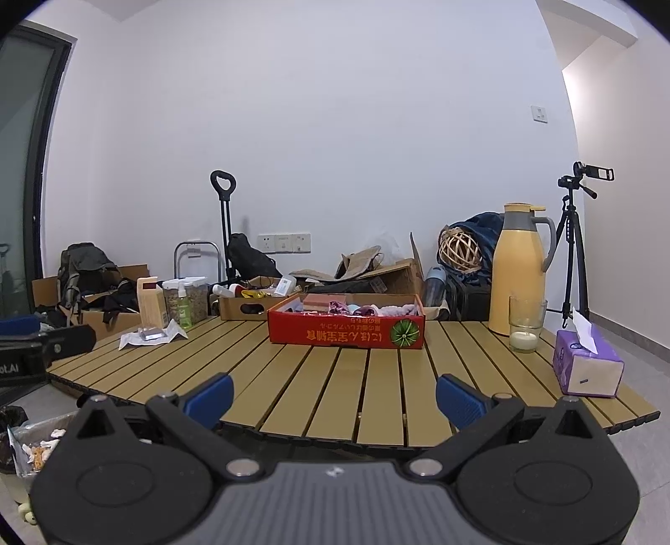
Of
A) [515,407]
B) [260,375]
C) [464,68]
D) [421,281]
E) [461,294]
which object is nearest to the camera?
[515,407]

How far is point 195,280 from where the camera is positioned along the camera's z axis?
0.817 m

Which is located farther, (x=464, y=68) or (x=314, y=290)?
(x=464, y=68)

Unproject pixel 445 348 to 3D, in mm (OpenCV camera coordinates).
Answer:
(220, 90, 596)

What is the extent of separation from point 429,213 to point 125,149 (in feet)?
5.879

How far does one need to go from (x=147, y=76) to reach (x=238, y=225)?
4.271ft

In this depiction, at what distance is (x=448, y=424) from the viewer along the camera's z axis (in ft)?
1.124

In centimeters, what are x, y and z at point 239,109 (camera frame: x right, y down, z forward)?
(-48.8, -97.9, 130.0)

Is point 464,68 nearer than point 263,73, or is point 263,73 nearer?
point 464,68

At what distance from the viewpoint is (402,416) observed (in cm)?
36.9

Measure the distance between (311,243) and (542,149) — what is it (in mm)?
1221

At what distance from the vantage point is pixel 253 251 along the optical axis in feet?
4.038

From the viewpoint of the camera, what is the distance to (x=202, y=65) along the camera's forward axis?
1.260 metres

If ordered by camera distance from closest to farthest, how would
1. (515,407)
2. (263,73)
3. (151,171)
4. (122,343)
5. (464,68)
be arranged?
(515,407)
(122,343)
(464,68)
(263,73)
(151,171)

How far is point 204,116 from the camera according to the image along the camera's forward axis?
1327mm

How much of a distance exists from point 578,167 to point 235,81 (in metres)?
1.655

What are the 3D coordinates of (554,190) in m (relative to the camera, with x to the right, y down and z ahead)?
(1.037, -0.535, 1.143)

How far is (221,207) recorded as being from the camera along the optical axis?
115.9 cm

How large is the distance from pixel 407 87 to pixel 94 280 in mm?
1884

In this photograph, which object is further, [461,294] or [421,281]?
[421,281]

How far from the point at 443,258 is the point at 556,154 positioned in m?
0.843

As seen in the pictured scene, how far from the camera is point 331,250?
4.520 ft

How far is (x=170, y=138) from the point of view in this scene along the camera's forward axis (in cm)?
137.3
